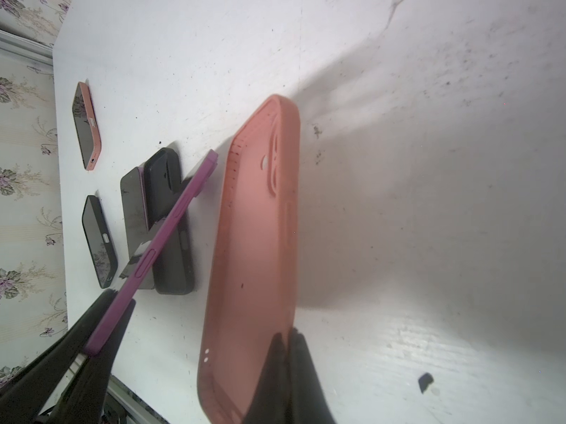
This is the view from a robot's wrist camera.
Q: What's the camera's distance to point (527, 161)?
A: Estimated at 99 millimeters.
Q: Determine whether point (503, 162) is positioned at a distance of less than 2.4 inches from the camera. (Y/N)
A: N
